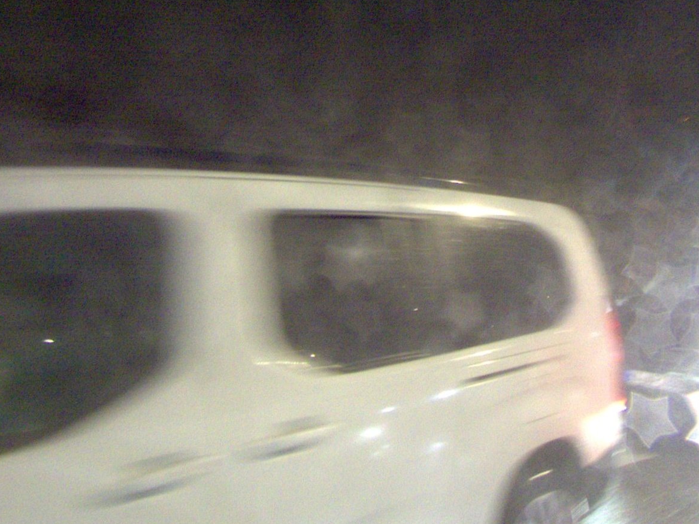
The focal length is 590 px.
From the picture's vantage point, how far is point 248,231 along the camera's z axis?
158cm

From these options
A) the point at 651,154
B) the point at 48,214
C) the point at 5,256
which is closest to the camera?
the point at 5,256

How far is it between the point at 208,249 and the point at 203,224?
68 mm

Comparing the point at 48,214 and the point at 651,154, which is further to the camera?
the point at 651,154

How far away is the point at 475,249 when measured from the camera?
2.30 meters

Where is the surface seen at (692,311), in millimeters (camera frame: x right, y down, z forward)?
(2890, 397, 4819)

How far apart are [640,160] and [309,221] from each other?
19.6m

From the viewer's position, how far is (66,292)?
146 cm

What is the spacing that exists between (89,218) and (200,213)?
0.28 metres

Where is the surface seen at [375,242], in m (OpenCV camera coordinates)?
(0.09, -0.06, 2.03)

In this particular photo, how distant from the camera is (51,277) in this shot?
4.52 feet

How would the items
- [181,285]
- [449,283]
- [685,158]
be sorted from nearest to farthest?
1. [181,285]
2. [449,283]
3. [685,158]

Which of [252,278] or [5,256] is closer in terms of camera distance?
[5,256]

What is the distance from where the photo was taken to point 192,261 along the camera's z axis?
63.0 inches

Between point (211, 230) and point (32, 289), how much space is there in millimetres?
428

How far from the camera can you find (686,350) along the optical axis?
4.75m

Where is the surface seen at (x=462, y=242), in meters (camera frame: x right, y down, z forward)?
(0.44, -0.07, 2.28)

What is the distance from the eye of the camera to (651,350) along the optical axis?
200 inches

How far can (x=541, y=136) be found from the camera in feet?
49.4

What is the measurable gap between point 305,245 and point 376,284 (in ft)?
1.07

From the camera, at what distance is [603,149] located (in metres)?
19.6

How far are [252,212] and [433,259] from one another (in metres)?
0.71

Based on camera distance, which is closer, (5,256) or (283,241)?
(5,256)
